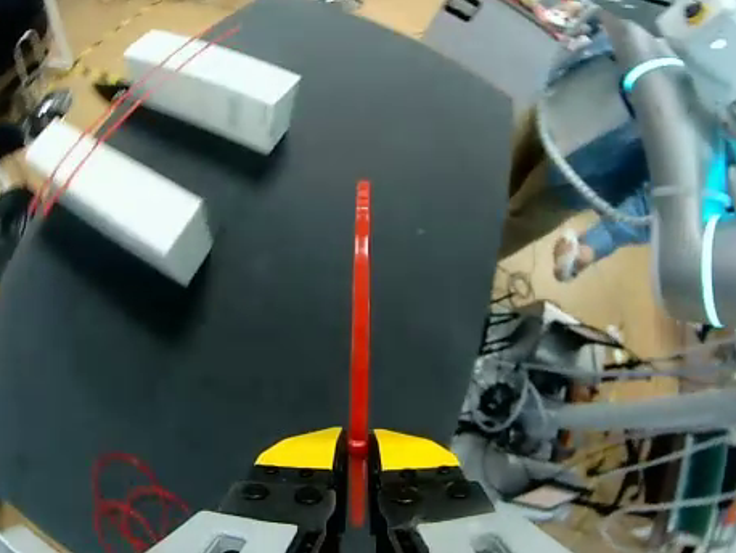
Question: Could you estimate how far the black table @ [259, 320] is from the camera?
Answer: 391 mm

Question: Could you estimate how far the point at [228, 486] is from the camera?
Answer: 318 mm

Question: Could you estimate how far the point at [249, 237] is from the camera?
Answer: 417 mm

Question: Could you estimate how far the point at [389, 114] is from the camera?
Answer: 567 mm

Question: Could you estimate how far the point at [261, 102] is from the camera?
Answer: 368 mm

Question: Could you estimate how far the point at [188, 412] is from the camera?
Answer: 329 mm

Question: The point at [413, 4] is how far from the camera?
Answer: 2290 mm

Question: I need the actual distance from the black table @ [259, 320] to the point at [413, 4], not the on-screen one.
Answer: 3170 mm

